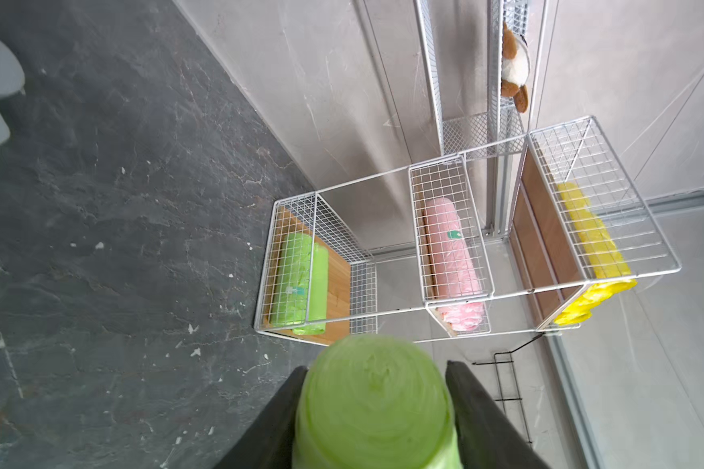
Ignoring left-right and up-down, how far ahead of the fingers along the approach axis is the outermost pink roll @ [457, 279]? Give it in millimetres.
198 millimetres.
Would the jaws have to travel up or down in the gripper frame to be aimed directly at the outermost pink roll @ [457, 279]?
Down.
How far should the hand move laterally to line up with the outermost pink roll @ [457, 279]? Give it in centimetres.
Right 9.2 centimetres.
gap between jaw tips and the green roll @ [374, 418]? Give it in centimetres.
2.9 centimetres.
